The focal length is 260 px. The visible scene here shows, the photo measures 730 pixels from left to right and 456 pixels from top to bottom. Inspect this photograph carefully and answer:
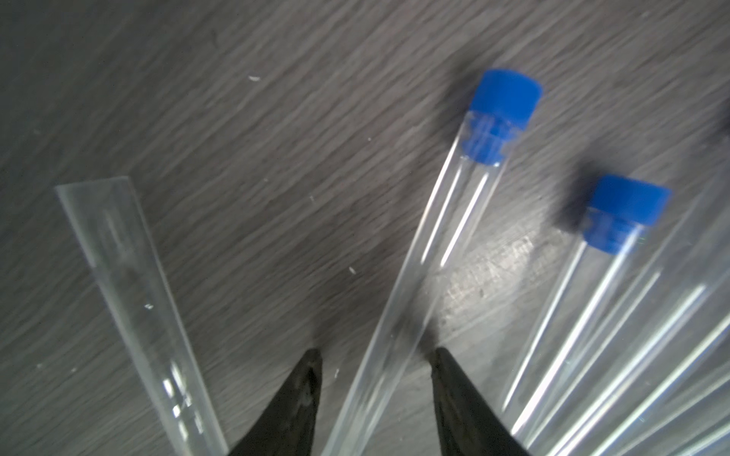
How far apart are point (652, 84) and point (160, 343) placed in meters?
0.182

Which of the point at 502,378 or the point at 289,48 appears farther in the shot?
the point at 502,378

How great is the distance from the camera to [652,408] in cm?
10.5

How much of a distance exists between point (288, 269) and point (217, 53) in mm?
64

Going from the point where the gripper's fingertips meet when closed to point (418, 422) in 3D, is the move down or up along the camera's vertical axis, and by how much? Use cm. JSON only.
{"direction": "down", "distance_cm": 2.8}

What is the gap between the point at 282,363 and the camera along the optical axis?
0.099m

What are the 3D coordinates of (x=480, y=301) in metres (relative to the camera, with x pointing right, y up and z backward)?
(0.041, -0.027, -0.092)

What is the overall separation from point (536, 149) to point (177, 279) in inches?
4.97

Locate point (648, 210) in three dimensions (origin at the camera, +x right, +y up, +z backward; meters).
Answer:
(0.079, 0.003, -0.072)

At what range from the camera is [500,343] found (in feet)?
0.319

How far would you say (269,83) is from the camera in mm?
74

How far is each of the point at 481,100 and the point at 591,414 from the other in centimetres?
12.9

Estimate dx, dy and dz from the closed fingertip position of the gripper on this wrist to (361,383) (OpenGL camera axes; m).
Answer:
(-0.002, -0.010, -0.007)

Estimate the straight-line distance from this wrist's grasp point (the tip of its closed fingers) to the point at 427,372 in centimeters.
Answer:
2.5

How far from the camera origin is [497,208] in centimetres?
8.3

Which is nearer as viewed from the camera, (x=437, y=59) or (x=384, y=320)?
(x=437, y=59)

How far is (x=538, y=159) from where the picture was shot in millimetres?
79

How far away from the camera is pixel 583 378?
0.333 feet

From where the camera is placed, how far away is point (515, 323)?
0.311 feet

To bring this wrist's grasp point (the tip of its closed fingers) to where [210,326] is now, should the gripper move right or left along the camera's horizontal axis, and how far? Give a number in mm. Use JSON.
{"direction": "left", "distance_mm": 59}

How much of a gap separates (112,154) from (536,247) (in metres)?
0.140

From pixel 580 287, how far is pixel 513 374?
41 mm

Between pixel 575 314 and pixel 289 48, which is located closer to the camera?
pixel 289 48

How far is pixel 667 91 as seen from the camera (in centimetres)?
7.4

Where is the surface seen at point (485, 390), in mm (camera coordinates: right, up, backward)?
(48, -63, -103)
